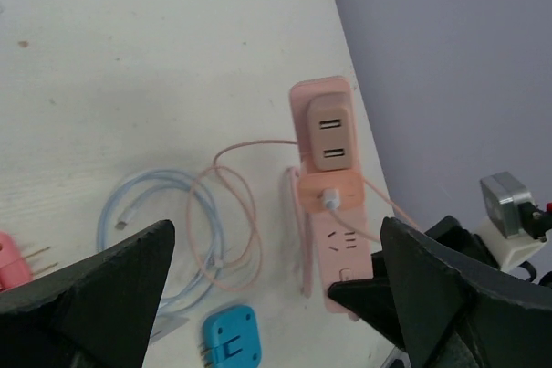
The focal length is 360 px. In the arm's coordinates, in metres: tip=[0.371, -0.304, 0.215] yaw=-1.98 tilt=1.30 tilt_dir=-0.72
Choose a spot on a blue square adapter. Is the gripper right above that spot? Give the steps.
Blue square adapter: at (230, 331)
Where the gripper would land: (94, 251)
Gap right in the picture ≈ 0.128 m
Gap up in the picture ≈ -0.067 m
Picture right, in the arm's axes = (cos(yaw), sin(yaw)) = (cos(-1.98), sin(-1.98)) = (-0.398, -0.917)
Picture up, in the arm's axes = (-sin(yaw), cos(yaw)) = (0.917, -0.398)
Move = gap right × picture right + gap up × picture up = 0.128 × (-0.398, -0.917) + (-0.067) × (0.917, -0.398) = (-0.112, -0.091) m
Goal = tip + move = (0.371, -0.304) + (-0.112, -0.091) = (0.259, -0.395) m
Distance to move = √((-0.112)² + (-0.091)²) = 0.144 m
Lined up (within 0.02 m)? 0.144 ≥ 0.02, so no
